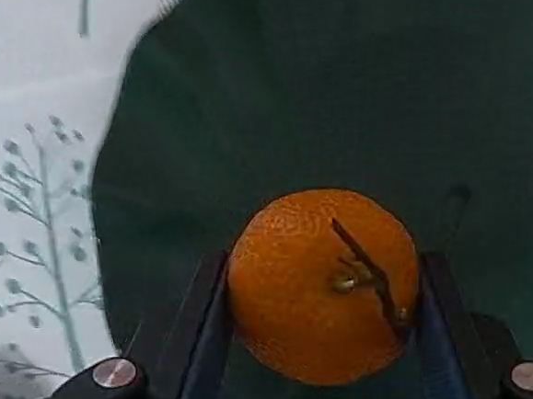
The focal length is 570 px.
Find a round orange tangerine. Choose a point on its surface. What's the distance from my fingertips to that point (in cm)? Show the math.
Where the fingertips would meet: at (313, 273), depth ≈ 13.1 cm
Round orange tangerine: at (322, 299), depth ≈ 9.7 cm
Forward = object depth − fingertip depth = 9.7 − 13.1 = -3.4 cm
Right of the fingertips ≈ 0.2 cm
Down from the fingertips ≈ -0.4 cm
Total distance = √(forward² + right² + down²) = √((-3.4)² + 0.2² + (-0.4)²) = 3.4 cm
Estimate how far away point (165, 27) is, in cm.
18.5
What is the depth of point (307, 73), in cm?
20.2
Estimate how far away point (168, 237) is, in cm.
17.3
